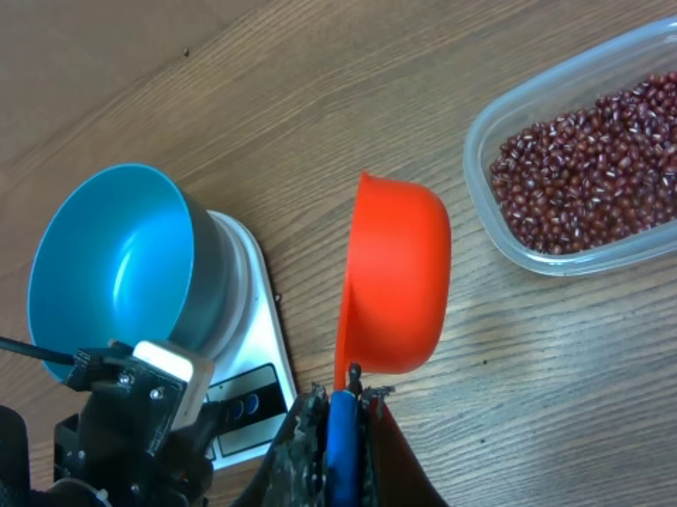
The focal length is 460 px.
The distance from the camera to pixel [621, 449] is 268 mm.
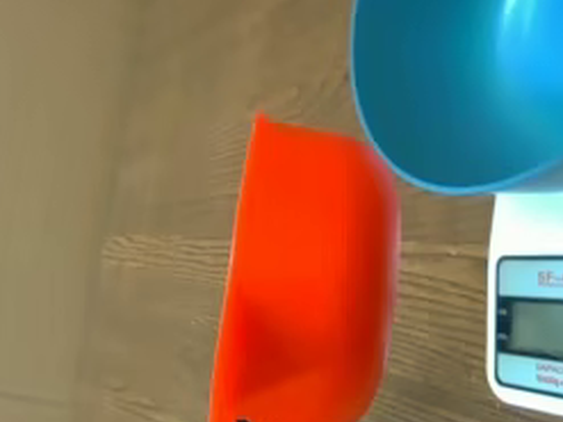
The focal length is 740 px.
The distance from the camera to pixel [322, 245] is 121 mm.
